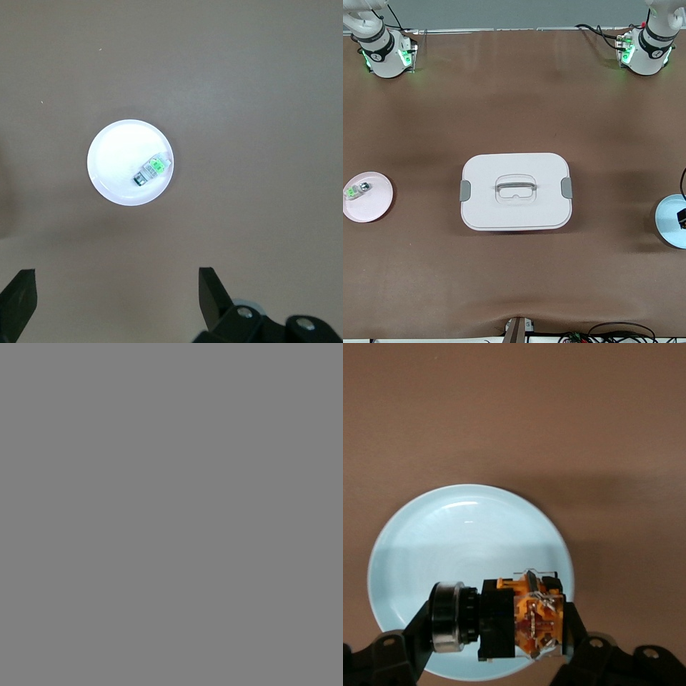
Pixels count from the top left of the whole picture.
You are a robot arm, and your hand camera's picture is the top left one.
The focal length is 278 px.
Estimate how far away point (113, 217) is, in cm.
62.4
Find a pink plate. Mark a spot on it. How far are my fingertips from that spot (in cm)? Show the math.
Where the fingertips would meet: at (117, 273), depth ≈ 16.4 cm
Pink plate: at (115, 168), depth ≈ 60.1 cm
Forward = object depth − fingertip depth = 60.1 − 16.4 = 43.7 cm
Right of the fingertips ≈ -3.2 cm
Down from the fingertips ≈ -6.9 cm
Total distance = √(forward² + right² + down²) = √(43.7² + (-3.2)² + (-6.9)²) = 44.4 cm
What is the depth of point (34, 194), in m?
0.623
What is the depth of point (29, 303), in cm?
14.0
